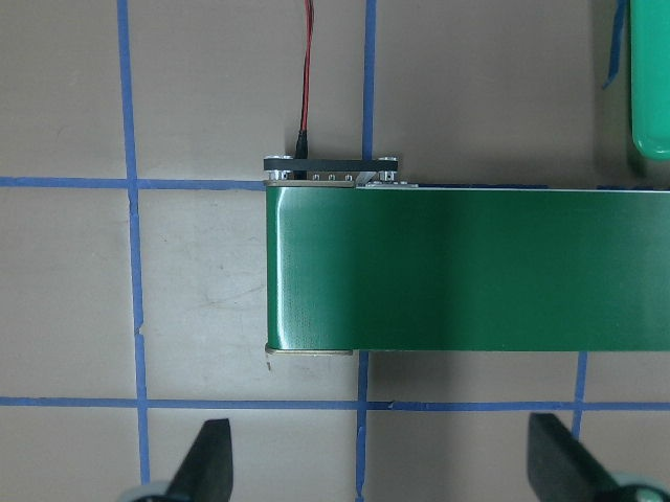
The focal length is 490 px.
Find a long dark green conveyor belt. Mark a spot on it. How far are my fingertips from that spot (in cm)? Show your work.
Where the fingertips would meet: at (375, 426), depth ≈ 16.0 cm
Long dark green conveyor belt: at (378, 269), depth ≈ 43.8 cm
Forward = object depth − fingertip depth = 43.8 − 16.0 = 27.8 cm
Right of the fingertips ≈ 2.4 cm
Down from the fingertips ≈ -4.3 cm
Straight-line distance = √(forward² + right² + down²) = √(27.8² + 2.4² + (-4.3)²) = 28.2 cm
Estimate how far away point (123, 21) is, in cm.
46.9
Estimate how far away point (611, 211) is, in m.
0.44
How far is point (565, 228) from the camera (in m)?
0.44
